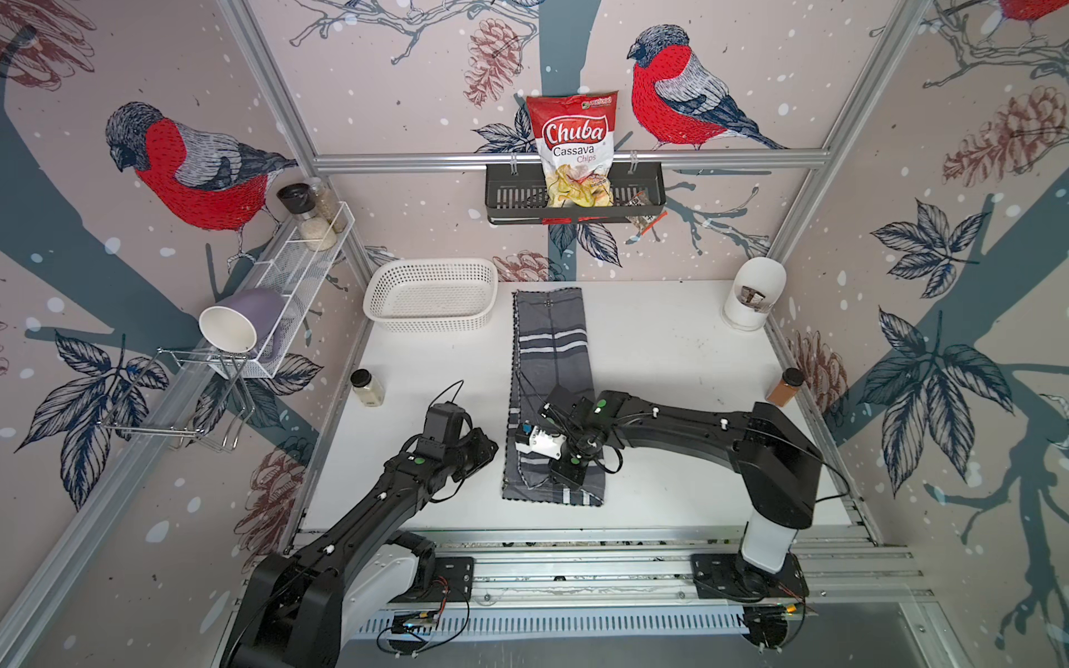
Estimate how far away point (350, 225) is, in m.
0.935
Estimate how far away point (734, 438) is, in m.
0.487
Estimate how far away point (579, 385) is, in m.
0.998
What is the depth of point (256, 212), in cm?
80.2
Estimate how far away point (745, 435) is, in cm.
48.7
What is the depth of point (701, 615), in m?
0.714
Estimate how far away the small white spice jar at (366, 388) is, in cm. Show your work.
Actual size: about 10.2 cm
Edge pixels: (351, 373), (381, 403)
Apparent size = sqrt((381 - 351)^2 + (403 - 373)^2) = 42 px
Focal length: about 400 px
Distance from the camera = focal length * actual size / apparent size = 400 * 10.2 / 42 = 97.1 cm
